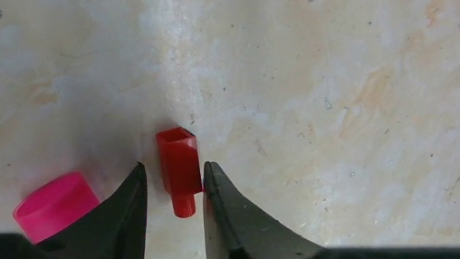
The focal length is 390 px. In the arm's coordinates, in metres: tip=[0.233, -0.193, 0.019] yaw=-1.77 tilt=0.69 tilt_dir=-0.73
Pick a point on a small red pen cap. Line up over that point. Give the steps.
Small red pen cap: at (178, 165)
Spot straight below the gripper: (177, 172)
Error right in the image: about 0.000 m
Error up in the image: about 0.003 m
Image right, in the arm's axes = (cos(yaw), sin(yaw)) = (cos(-1.77), sin(-1.77)) = (-0.198, -0.980)
Image up, in the arm's axes = (-sin(yaw), cos(yaw)) = (0.980, -0.198)
Move = error right * image right + error up * image up = 0.000 * (-0.198, -0.980) + 0.003 * (0.980, -0.198) = (0.003, -0.001) m
New position = tip + move = (0.233, -0.193) + (0.003, -0.001) = (0.236, -0.194) m
Distance to move = sqrt(0.003^2 + (-0.001)^2) = 0.003 m
Lined up before the move (within 0.02 m)? 0.003 < 0.02, so yes
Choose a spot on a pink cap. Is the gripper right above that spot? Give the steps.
Pink cap: at (56, 206)
Spot straight below the gripper: (177, 172)
Error right in the image: about -0.045 m
Error up in the image: about -0.004 m
Image right, in the arm's axes = (cos(yaw), sin(yaw)) = (cos(-1.77), sin(-1.77)) = (-0.198, -0.980)
Image up, in the arm's axes = (-sin(yaw), cos(yaw)) = (0.980, -0.198)
Move = error right * image right + error up * image up = -0.045 * (-0.198, -0.980) + (-0.004) * (0.980, -0.198) = (0.005, 0.045) m
New position = tip + move = (0.233, -0.193) + (0.005, 0.045) = (0.238, -0.148) m
Distance to move = sqrt(0.005^2 + 0.045^2) = 0.045 m
Lined up (within 0.02 m)? 0.045 >= 0.02, so no
